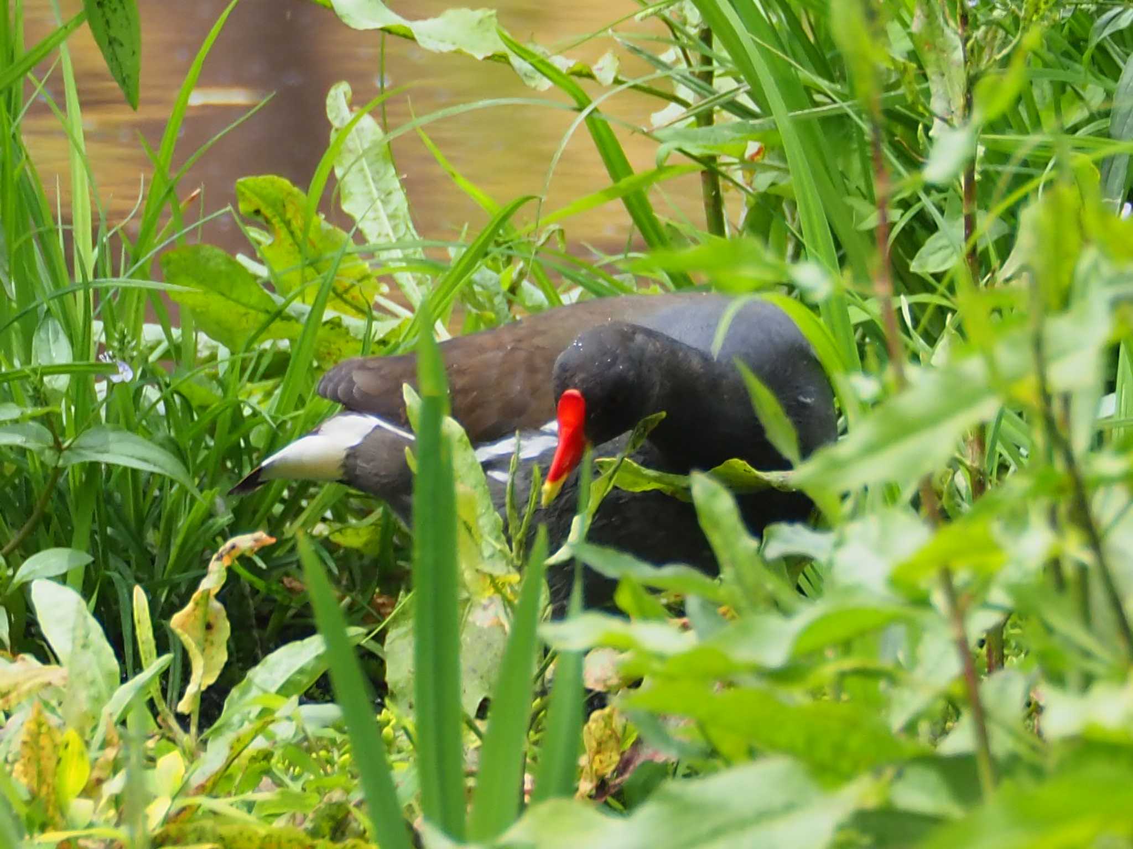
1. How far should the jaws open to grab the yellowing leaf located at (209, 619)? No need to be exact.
around 2 cm
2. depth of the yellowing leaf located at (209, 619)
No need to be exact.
around 79 cm
